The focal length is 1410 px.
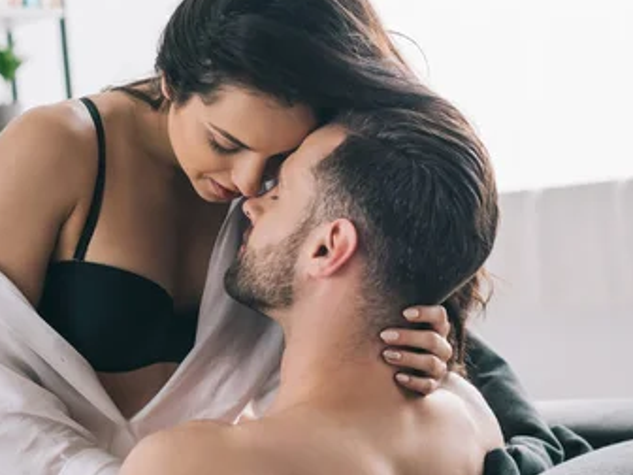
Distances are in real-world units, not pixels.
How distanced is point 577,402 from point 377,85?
30.2 inches

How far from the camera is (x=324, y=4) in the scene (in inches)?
63.3

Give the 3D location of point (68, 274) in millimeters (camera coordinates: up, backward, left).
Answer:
(-47, -1804, 314)

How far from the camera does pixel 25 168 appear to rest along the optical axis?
1759 millimetres

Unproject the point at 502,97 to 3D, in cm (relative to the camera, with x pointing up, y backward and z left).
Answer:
(42, -423, -56)

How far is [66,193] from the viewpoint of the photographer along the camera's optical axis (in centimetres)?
179

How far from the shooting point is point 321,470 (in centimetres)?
129

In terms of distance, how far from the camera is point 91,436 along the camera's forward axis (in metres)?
1.76

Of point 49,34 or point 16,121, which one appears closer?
point 16,121

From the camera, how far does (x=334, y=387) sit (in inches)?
56.5

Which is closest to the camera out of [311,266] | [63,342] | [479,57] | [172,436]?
[172,436]

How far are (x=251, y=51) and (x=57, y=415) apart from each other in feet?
1.68

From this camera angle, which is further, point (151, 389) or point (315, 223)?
point (151, 389)

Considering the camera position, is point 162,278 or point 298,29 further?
point 162,278

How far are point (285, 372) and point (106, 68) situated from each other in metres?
3.75

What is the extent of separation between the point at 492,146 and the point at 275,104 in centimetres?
274

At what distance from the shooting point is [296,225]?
1.52 meters

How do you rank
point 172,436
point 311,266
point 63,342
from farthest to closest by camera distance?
point 63,342 > point 311,266 > point 172,436

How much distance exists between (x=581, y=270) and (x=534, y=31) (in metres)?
0.73

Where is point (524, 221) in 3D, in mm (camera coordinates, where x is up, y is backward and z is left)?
(47, -4133, -616)

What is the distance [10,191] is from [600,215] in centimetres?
248

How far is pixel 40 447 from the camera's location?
1.70 meters

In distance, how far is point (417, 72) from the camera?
1743 millimetres
